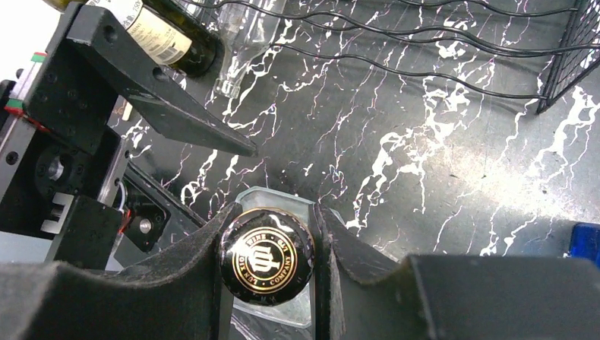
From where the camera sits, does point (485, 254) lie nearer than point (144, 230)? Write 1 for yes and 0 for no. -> 1
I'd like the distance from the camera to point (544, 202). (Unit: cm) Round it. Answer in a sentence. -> I'd say 31 centimeters.
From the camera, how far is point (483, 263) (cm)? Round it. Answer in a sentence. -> It's about 3 centimeters away.
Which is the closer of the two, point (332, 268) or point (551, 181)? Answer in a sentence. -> Point (332, 268) is nearer.
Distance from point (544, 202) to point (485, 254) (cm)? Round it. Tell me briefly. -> Around 7 centimeters, point to point.
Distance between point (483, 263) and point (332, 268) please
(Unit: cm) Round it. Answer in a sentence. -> It comes to 5 centimeters.
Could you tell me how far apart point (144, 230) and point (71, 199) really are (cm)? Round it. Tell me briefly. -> Estimated: 32 centimeters.
